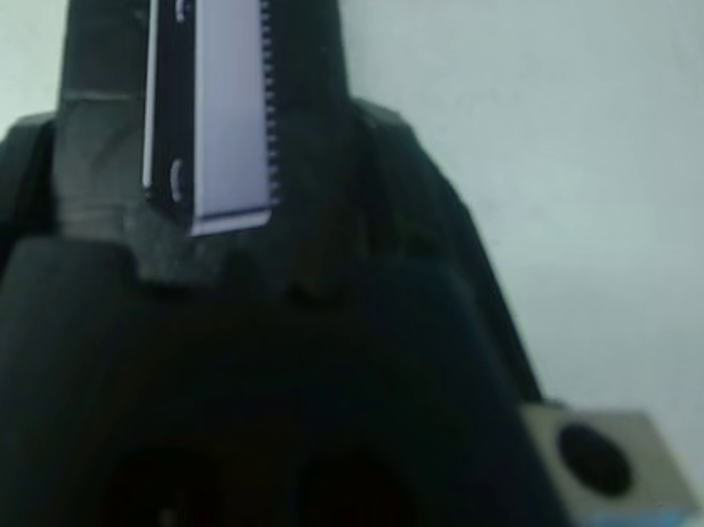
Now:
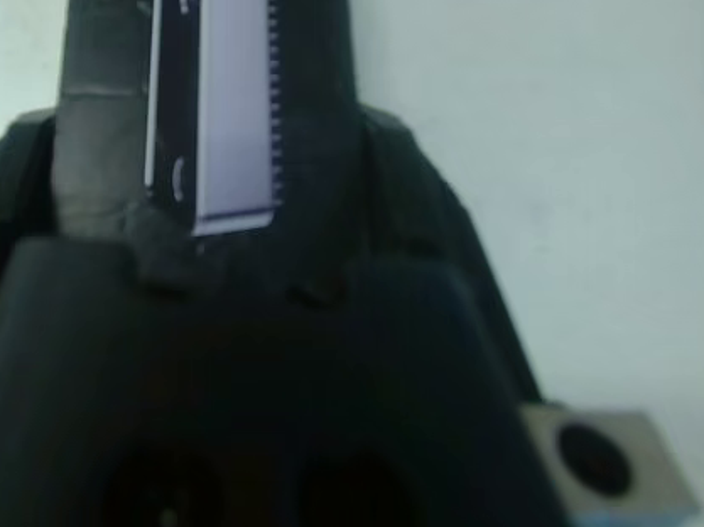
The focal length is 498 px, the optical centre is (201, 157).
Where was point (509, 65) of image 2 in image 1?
[474, 72]
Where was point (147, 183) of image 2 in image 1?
moved
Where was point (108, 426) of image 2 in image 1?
on the gripper
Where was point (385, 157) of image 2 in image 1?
on the gripper
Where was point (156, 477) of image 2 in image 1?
on the gripper
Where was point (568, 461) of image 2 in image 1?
on the gripper
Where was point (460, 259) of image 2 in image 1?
on the gripper
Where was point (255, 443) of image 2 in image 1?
on the gripper
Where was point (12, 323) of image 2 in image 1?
on the gripper
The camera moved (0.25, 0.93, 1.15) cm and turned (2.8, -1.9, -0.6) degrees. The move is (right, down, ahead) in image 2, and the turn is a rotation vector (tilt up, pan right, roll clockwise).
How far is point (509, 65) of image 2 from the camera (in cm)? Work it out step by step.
Match in image 1: (474, 72)
Lens distortion: small
Without the rotation = (474, 72) rotated by (-2.8, 1.9, 0.6) degrees = (495, 98)
Parallax in y = 98 - 65 = 33 px
Pixels from centre = 98 - 157 = -59 px
Depth = (focal length × move down - pixels from centre × move ahead) / parallax = (498 × 0.93 - (-59) × 1.15) / 33 = (463.14 - (-67.85)) / 33 = 530.99 / 33 = 16.1 cm
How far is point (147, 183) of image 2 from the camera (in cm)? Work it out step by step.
Match in image 1: it moved, so can't triangulate
Estimated depth ≈ 8.9 cm
